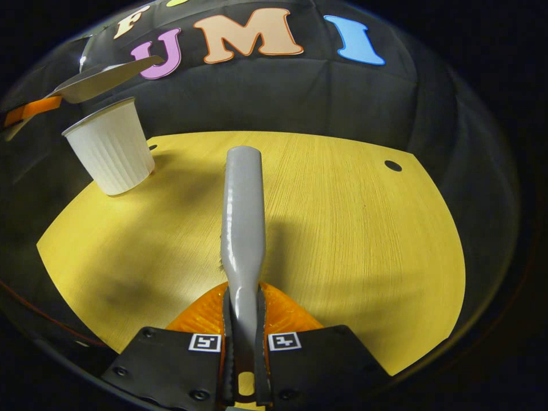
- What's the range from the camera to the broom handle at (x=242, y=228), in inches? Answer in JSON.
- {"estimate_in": 4.8}
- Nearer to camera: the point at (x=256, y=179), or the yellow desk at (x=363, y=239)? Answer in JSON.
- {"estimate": "point at (x=256, y=179)"}
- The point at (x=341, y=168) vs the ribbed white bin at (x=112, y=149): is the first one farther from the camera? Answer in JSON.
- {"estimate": true}
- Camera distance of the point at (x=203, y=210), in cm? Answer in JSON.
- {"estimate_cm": 26.6}
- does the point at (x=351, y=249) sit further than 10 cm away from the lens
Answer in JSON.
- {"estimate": true}
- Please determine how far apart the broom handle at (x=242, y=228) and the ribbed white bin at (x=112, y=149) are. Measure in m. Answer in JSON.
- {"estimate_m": 0.321}
